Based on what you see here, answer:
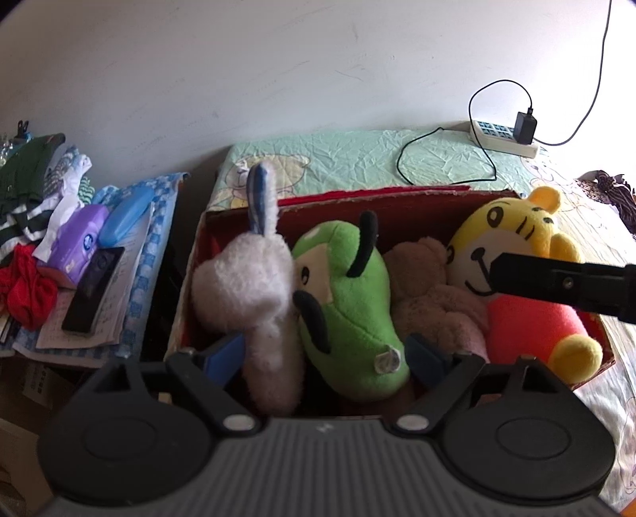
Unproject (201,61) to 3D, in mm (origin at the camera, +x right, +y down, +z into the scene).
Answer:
(-251, -402, 445)

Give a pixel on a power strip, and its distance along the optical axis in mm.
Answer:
(503, 137), 538 mm

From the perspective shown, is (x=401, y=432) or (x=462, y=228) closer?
(x=401, y=432)

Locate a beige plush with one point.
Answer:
(421,286)

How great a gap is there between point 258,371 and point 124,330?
0.280 m

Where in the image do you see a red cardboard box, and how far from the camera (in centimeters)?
(358, 197), 23.9 centimeters

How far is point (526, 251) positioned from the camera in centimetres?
17.8

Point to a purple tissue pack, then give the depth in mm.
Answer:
[80,243], 359 mm

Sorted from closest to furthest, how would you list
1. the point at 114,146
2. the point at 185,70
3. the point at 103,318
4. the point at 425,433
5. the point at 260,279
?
1. the point at 425,433
2. the point at 260,279
3. the point at 103,318
4. the point at 185,70
5. the point at 114,146

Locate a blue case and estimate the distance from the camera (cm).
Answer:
(125, 217), 42.3 cm

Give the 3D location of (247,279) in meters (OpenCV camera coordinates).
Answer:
(-0.046, 0.009, 0.165)

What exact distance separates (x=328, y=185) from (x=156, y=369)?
424 mm

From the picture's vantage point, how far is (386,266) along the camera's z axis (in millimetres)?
230

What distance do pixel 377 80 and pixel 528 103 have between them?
0.417 meters

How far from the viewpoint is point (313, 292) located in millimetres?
183

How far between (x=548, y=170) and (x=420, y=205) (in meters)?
0.529

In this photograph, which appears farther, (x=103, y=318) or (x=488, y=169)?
(x=488, y=169)

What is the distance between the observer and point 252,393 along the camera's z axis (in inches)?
6.64

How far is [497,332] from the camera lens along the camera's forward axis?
18.0cm

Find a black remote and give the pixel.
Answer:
(94, 290)

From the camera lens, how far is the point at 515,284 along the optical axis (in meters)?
0.139

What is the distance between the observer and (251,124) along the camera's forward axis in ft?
1.885

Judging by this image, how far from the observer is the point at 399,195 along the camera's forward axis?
9.46 inches
